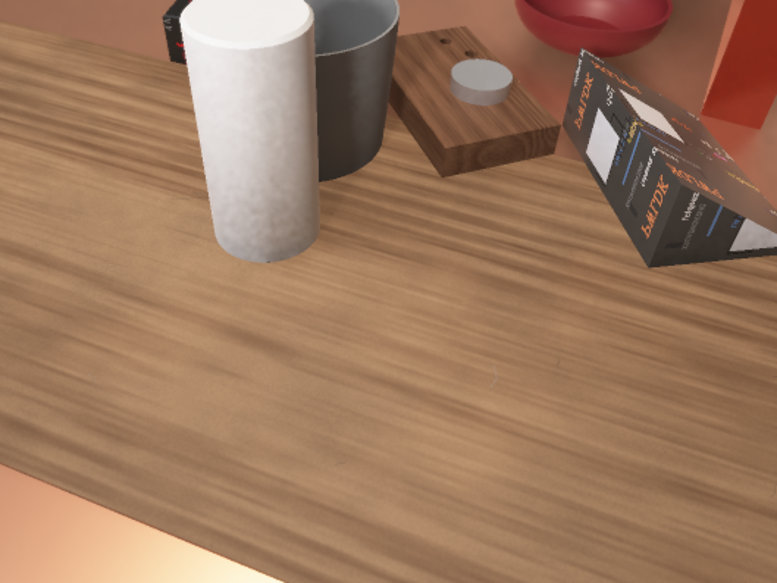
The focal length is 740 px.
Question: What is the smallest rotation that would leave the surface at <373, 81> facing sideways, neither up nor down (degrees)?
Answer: 4 deg

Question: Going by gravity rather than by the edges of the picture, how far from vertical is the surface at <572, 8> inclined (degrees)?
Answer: 58 deg

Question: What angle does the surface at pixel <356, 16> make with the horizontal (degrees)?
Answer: 86 deg

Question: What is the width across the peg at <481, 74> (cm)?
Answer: 3 cm

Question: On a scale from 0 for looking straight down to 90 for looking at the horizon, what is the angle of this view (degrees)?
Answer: 43 deg

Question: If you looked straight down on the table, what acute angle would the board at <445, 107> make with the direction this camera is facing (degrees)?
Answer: 24 deg

